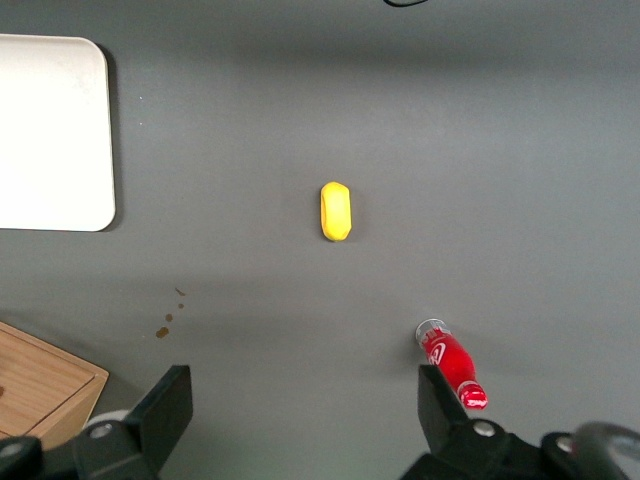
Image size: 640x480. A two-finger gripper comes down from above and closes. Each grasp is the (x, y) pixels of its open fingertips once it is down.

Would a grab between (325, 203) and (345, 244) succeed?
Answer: No

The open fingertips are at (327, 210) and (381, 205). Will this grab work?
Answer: No

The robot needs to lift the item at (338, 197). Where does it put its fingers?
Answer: [[314, 211], [356, 211]]

